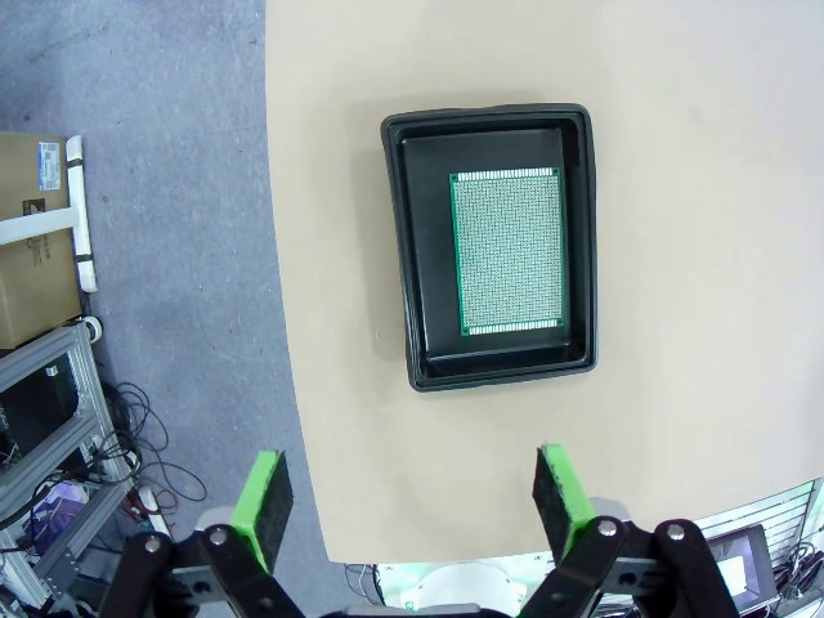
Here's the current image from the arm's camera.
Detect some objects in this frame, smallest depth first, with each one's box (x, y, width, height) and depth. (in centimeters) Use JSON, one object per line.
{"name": "black plastic tray", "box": [381, 104, 215, 287], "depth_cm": 30.7}
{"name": "green perforated circuit board", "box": [449, 167, 117, 169], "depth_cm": 32.5}
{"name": "black monitor", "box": [708, 524, 70, 89], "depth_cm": 57.8}
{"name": "aluminum frame", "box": [0, 322, 133, 284], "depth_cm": 85.5}
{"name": "white pipe", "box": [0, 207, 79, 38], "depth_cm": 95.5}
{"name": "brown cardboard box", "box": [0, 133, 81, 216], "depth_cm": 100.7}
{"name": "white pipe", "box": [66, 135, 32, 159], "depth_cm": 118.8}

